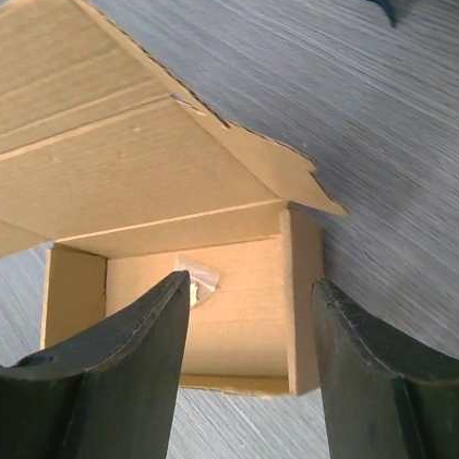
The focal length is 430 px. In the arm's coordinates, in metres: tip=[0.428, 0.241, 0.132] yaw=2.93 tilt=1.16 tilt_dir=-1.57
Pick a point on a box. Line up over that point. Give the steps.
Box: at (50, 131)
Where the gripper would land: (335, 304)
Offset right in the picture ≈ -0.067 m
Offset up in the picture ≈ 0.057 m
Picture right, in the arm's axes = (cos(yaw), sin(yaw)) = (cos(2.93), sin(2.93)) = (-0.978, 0.210)
Picture up, in the arm's axes = (-sin(yaw), cos(yaw)) = (-0.210, -0.978)
Move = offset right · picture right + offset up · picture up = -0.067 · (-0.978, 0.210) + 0.057 · (-0.210, -0.978) = (0.054, -0.070) m
Goal = tip + move = (0.428, 0.241) + (0.054, -0.070) = (0.482, 0.171) m
Distance to move = √(0.054² + (-0.070)²) = 0.088 m
Lined up to begin with (within 0.02 m)? 0.088 ≥ 0.02, so no
